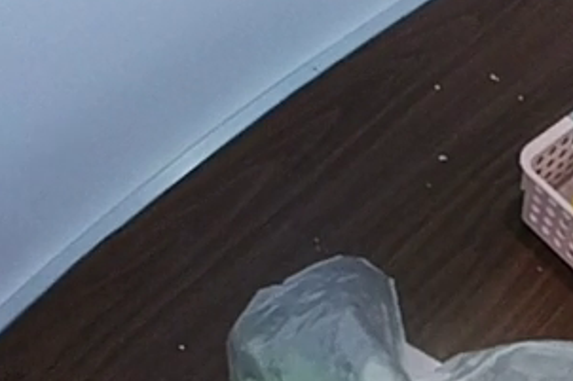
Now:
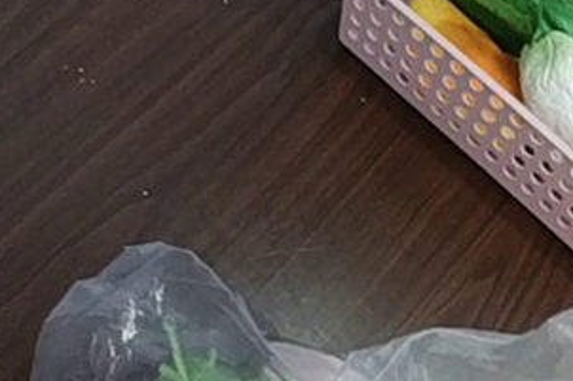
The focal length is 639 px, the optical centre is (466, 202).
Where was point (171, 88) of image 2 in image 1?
[390, 258]
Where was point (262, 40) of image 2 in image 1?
[460, 220]
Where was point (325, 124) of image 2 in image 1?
[510, 289]
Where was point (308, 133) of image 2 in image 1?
[497, 297]
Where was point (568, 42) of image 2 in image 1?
out of view
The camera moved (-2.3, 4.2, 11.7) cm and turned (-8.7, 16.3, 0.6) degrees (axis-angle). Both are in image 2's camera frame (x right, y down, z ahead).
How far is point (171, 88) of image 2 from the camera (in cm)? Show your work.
Match in image 1: (390, 258)
Lens distortion: too large to triangulate
Depth ≈ 36.5 cm
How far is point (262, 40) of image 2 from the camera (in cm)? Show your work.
Match in image 1: (460, 220)
Lens distortion: too large to triangulate
Depth ≈ 39.9 cm
